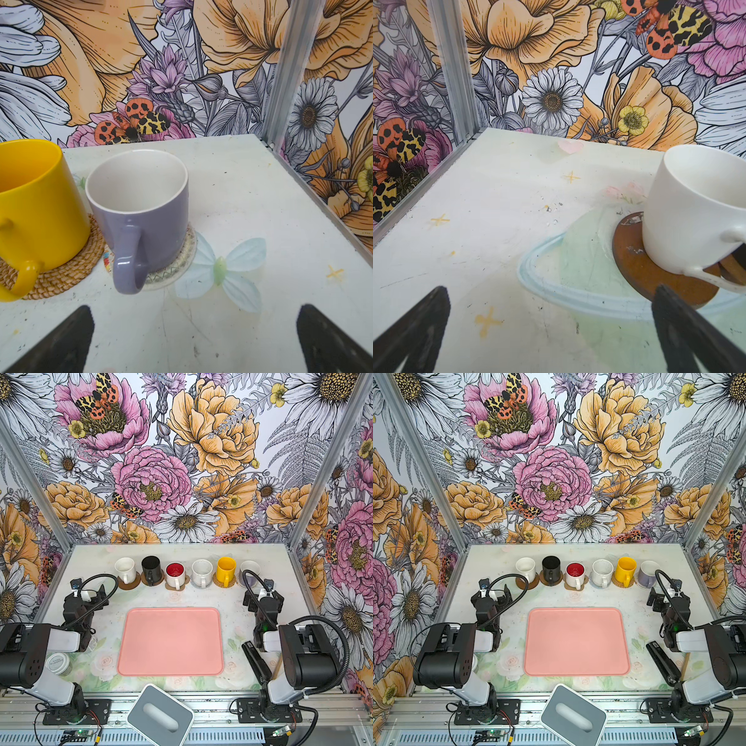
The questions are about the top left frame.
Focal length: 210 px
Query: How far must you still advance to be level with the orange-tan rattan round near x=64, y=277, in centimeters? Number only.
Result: 9.2
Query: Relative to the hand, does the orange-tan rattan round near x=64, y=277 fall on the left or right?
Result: left
